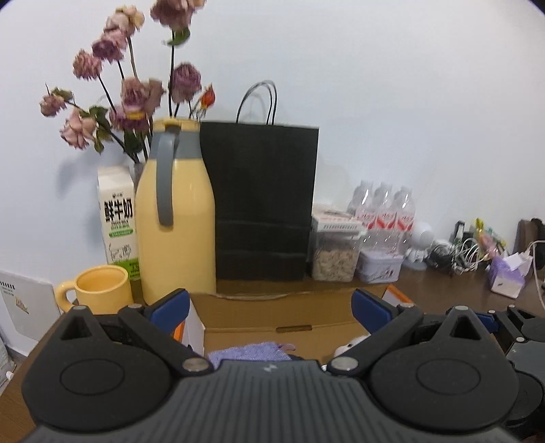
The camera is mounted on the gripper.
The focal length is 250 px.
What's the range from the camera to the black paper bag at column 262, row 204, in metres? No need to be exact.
0.51 metres

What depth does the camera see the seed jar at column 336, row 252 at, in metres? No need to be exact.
0.53 metres

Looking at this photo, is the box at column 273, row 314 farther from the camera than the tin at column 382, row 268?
Nope

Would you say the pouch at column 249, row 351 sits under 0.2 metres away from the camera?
Nope

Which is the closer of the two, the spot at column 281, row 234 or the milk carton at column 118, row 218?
The milk carton at column 118, row 218

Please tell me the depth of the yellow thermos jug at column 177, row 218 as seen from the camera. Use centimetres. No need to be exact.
35 centimetres

